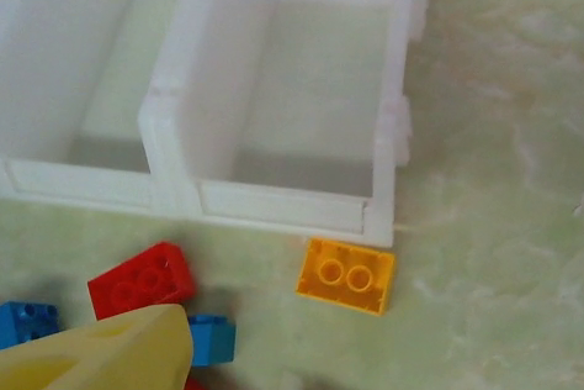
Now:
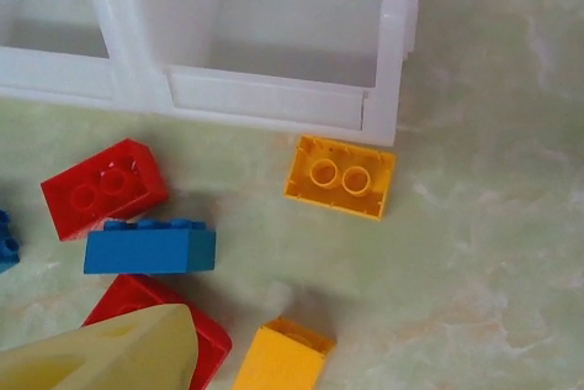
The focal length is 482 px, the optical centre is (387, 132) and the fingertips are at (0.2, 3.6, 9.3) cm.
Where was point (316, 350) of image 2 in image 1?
out of view
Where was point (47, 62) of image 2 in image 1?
[98, 176]
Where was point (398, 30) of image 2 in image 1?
[389, 152]
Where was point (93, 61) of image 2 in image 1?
[136, 175]
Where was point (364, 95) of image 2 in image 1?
[363, 204]
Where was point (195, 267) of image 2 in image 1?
[216, 359]
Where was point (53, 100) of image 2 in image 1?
[101, 207]
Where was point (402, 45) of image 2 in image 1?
[393, 163]
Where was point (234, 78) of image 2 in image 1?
[254, 190]
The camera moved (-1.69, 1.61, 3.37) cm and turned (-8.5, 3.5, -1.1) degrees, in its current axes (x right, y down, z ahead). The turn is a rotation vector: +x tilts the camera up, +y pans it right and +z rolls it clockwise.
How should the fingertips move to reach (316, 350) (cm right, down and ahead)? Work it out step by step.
Match in image 1: out of view, so can't triangulate
Estimated depth: about 20.3 cm
Right of the camera = (x - centre x) * depth / focal length = (316 - 387) * 20.3 / 482 = -3.0 cm
Down from the camera = (y - centre y) * depth / focal length = (350 - 132) * 20.3 / 482 = 9.2 cm
Offset = (right, down, depth) - fingertips = (-3.0, 9.2, 20.3) - (0.2, 3.6, 9.3) = (-3.2, 5.6, 11.0) cm
Would the fingertips close on that exact spot? no
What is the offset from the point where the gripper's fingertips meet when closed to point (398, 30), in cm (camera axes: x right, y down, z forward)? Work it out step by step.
Match in image 1: (389, 152)
Lens distortion: small
Corrected for the turn = (389, 152) rotated by (8.5, -3.5, 1.1) degrees = (360, 80)
Parallax in y = 80 - 30 = 50 px
Pixels from centre = 80 - 132 = -52 px
Depth = (focal length * move down - pixels from centre * move ahead) / parallax = (482 * 1.61 - (-52) * 3.37) / 50 = (776.02 - (-175.24)) / 50 = 951.26 / 50 = 19.0 cm
Right of the camera = (x - centre x) * depth / focal length = (398 - 387) * 19.0 / 482 = 0.4 cm
Down from the camera = (y - centre y) * depth / focal length = (30 - 132) * 19.0 / 482 = -4.0 cm
Offset = (right, down, depth) - fingertips = (0.4, -4.0, 19.0) - (0.2, 3.6, 9.3) = (0.2, -7.6, 9.7) cm
Would the fingertips close on that exact spot? no
